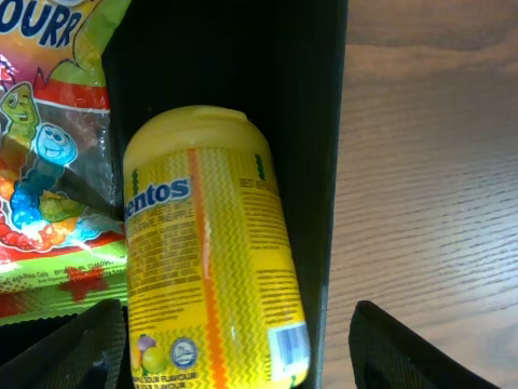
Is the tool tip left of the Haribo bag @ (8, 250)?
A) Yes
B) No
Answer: B) No
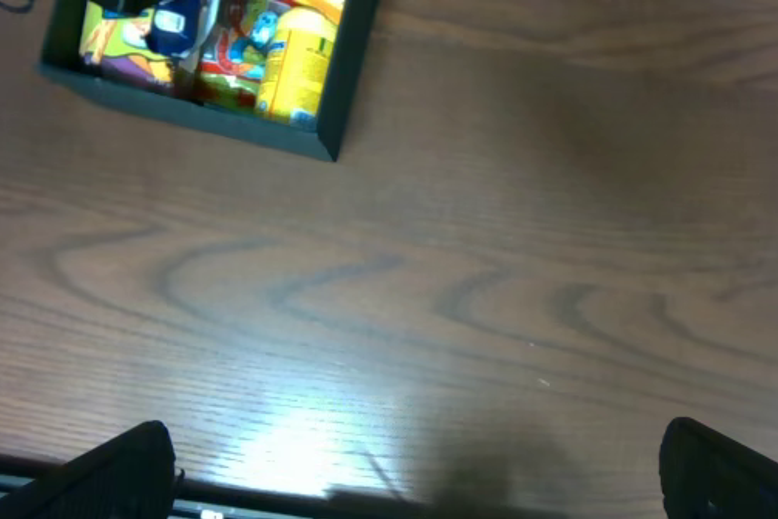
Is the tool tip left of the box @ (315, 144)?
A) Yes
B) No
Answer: B) No
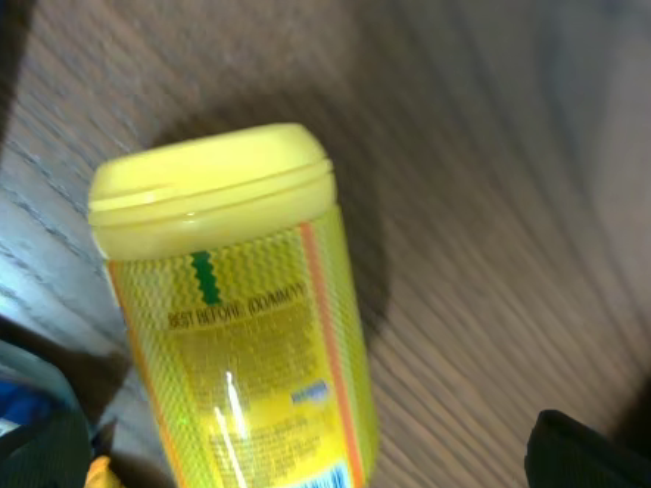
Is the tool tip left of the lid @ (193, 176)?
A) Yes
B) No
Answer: B) No
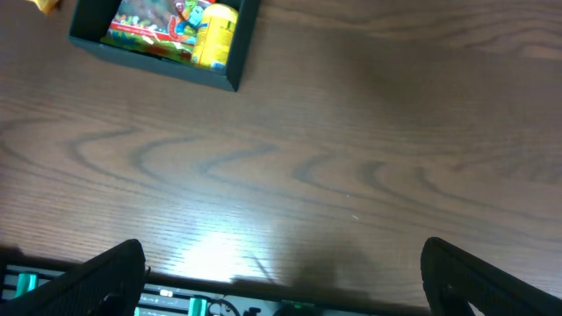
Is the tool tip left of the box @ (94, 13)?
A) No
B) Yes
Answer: A) No
